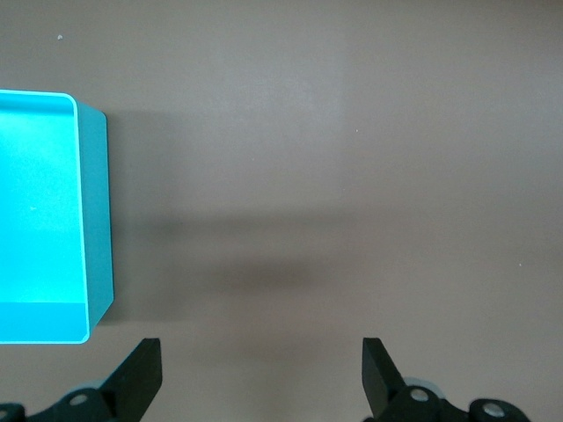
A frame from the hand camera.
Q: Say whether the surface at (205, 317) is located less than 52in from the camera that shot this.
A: yes
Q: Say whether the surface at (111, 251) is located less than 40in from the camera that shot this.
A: yes
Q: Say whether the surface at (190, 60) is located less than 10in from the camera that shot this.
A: no
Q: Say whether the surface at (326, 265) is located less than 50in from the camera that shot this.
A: yes
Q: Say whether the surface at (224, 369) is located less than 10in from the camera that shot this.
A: no
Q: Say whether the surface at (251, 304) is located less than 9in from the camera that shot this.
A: no
